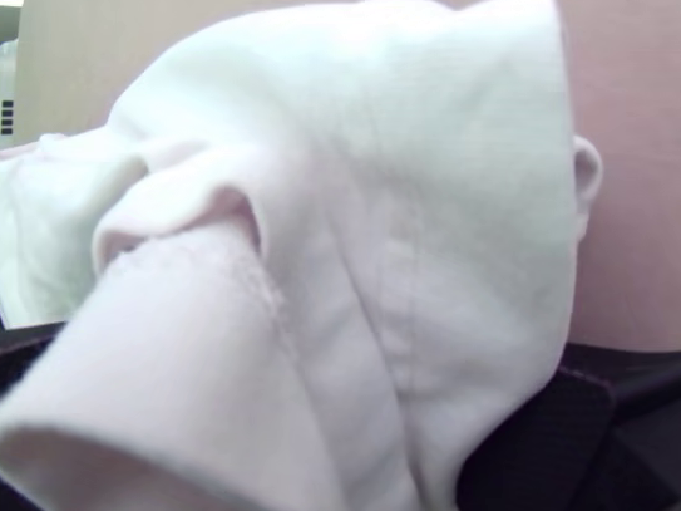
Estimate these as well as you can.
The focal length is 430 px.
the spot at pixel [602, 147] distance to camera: 8 cm
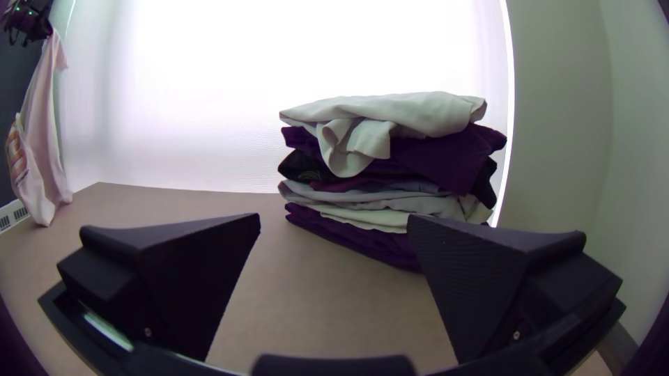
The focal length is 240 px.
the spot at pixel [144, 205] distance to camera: 45 cm
